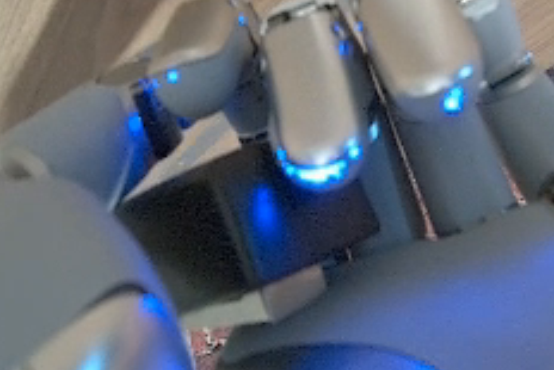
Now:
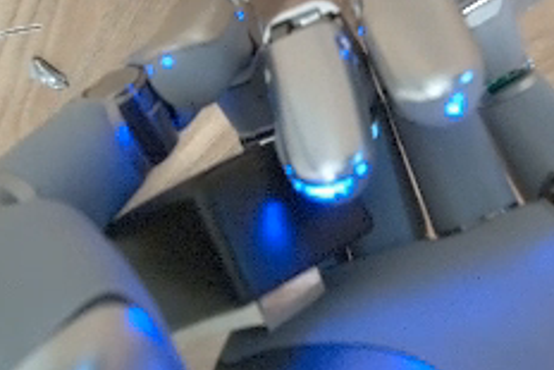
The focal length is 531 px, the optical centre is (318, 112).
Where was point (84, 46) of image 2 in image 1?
out of view
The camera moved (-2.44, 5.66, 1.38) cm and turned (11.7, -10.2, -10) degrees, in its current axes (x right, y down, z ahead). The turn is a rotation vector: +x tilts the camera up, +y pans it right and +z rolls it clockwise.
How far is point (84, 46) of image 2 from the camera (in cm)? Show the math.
Same point in image 1: out of view, so can't triangulate
Depth ≈ 26.9 cm
